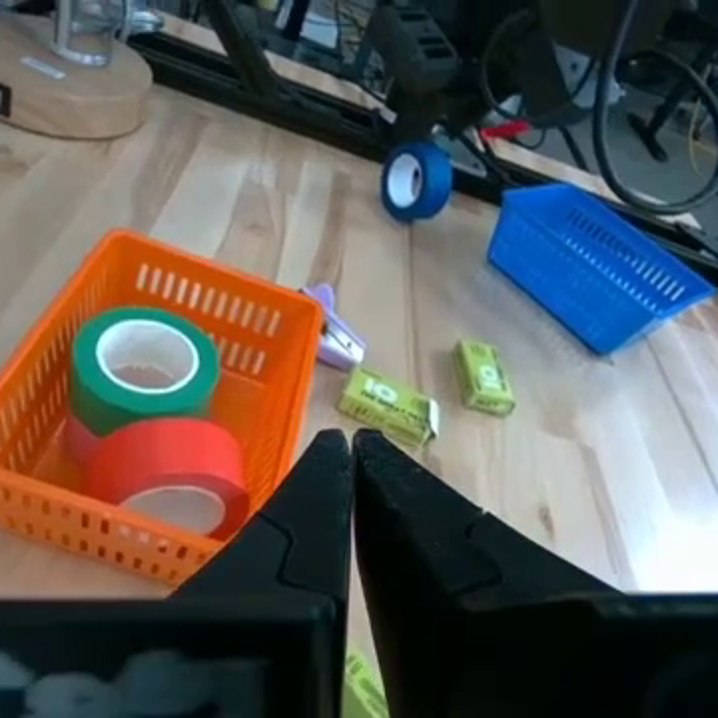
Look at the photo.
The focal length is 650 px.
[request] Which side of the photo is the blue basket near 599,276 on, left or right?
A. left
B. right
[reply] B.
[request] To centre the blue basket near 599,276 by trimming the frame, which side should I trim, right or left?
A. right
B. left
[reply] B.
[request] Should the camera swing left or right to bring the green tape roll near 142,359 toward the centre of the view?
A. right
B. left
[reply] B.
